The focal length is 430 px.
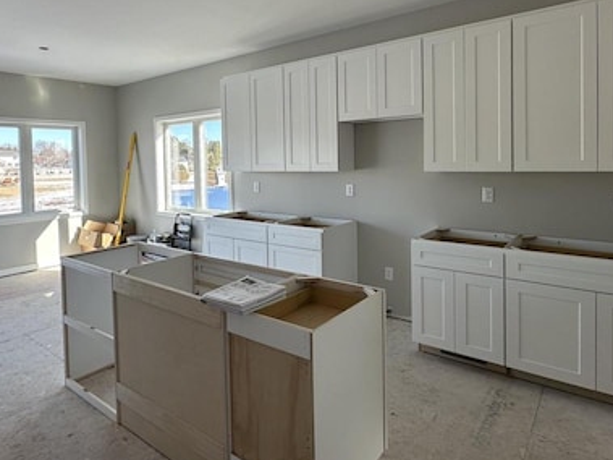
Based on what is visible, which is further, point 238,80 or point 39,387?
point 238,80

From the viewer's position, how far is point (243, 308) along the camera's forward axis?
1788 millimetres

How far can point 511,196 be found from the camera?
11.4 feet

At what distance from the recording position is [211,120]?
5.57 meters

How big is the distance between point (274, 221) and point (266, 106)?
126 centimetres

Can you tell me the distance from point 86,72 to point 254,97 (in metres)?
2.72

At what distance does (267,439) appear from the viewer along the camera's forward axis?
1.85m

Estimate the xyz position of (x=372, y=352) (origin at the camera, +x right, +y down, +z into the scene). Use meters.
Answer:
(0.28, 0.52, 2.04)

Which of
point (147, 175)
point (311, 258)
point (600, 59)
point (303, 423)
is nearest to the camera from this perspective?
point (303, 423)

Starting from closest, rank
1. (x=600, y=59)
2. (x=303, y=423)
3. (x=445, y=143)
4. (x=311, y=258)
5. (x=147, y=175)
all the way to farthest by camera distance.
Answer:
(x=303, y=423), (x=600, y=59), (x=445, y=143), (x=311, y=258), (x=147, y=175)

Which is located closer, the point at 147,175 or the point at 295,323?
the point at 295,323

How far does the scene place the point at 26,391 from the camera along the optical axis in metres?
2.86

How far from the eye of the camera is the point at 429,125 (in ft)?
11.1

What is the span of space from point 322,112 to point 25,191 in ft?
14.7

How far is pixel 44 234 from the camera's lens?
585 centimetres

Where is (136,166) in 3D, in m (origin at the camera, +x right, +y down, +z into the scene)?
(-2.70, -1.02, 6.45)

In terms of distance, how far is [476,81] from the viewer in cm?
313

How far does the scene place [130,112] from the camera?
634 centimetres

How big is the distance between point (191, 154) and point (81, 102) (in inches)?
79.6

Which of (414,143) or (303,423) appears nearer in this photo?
(303,423)

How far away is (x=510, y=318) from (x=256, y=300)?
1.96 metres

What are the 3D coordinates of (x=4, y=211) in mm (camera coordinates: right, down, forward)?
(-4155, -255, 5477)

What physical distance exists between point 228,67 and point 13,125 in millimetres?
3134
